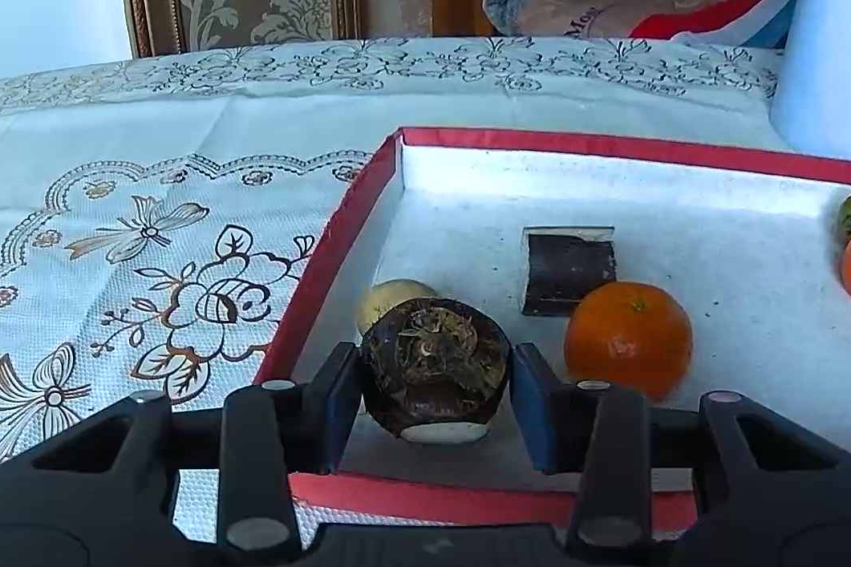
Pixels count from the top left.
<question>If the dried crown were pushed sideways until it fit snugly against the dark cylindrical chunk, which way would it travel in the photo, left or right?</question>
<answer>right</answer>
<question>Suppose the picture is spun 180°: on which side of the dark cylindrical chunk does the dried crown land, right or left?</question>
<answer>right</answer>
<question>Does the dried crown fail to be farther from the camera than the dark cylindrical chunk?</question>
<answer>yes</answer>
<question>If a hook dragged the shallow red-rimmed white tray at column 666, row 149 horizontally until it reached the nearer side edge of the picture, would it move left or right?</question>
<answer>right</answer>
